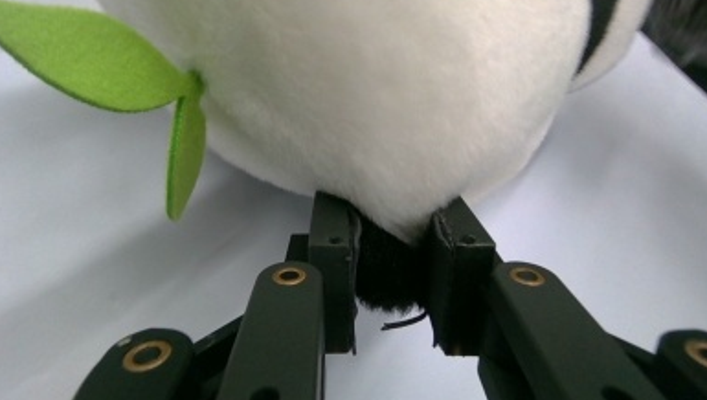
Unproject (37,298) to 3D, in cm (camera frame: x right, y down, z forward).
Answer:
(-8.5, 2.6, 10.6)

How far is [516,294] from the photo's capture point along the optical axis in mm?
66

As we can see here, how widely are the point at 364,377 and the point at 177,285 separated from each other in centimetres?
6.9

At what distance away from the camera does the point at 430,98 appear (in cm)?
9.8

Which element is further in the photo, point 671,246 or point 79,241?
point 671,246

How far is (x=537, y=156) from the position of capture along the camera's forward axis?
0.242m

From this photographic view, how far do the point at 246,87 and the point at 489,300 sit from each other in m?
0.066

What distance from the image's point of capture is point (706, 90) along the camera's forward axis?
1.446ft

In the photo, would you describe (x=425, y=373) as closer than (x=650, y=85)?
Yes

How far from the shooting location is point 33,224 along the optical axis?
4.43 inches

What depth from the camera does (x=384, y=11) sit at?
0.090 m

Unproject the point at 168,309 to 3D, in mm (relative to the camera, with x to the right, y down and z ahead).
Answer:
(-55, 33, 119)

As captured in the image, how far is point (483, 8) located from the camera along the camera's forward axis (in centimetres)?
9.7

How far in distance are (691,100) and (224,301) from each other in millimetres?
510

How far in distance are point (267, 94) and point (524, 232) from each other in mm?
166

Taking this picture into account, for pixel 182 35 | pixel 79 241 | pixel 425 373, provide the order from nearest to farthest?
pixel 182 35
pixel 79 241
pixel 425 373

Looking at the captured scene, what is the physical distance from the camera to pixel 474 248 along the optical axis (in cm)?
7.5

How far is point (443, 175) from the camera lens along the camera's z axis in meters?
0.088

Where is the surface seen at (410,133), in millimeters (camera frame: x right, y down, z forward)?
(12, -14, 84)

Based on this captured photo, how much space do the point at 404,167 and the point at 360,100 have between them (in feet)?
0.074

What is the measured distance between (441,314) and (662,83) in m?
0.453

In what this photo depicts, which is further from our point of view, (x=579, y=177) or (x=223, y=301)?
(x=579, y=177)

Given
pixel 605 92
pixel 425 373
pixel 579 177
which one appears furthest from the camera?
pixel 605 92
